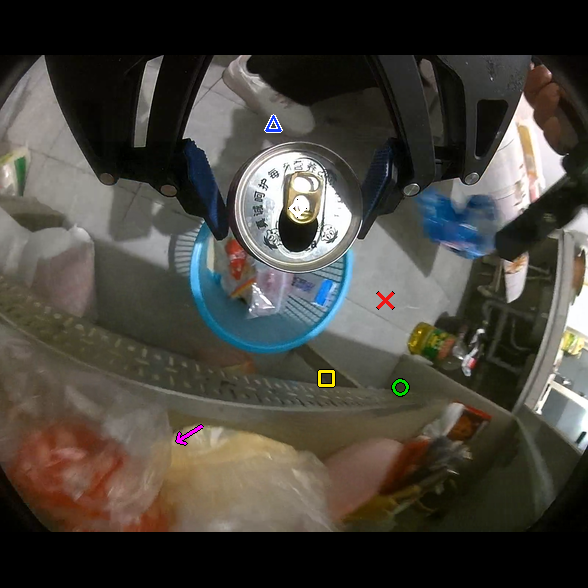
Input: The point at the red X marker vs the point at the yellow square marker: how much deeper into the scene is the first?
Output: 27.0 centimetres
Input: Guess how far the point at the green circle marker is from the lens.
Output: 92.6 centimetres
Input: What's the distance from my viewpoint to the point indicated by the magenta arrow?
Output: 13.2 centimetres
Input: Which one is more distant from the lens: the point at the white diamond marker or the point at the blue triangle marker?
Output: the point at the blue triangle marker
